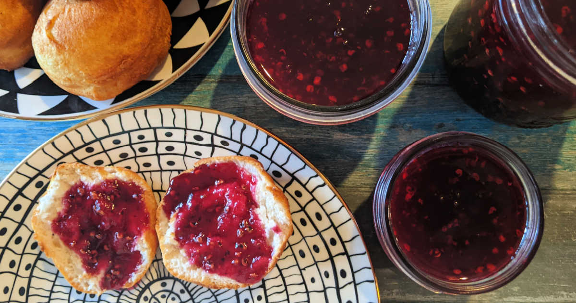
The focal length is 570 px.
Euclidean distance the golden brown biscuit at pixel (63, 249) to the jar of dark red jam at pixel (458, 213): 8 in
estimated 3D distance, the spot at pixel (256, 12) to the spot at pixel (313, 10): 1 in
range to the golden brown biscuit at pixel (63, 249): 12 in
the jar of dark red jam at pixel (458, 213) distance to camera: 11 in
direct distance the spot at pixel (102, 36)–the spot at pixel (517, 65): 7 in
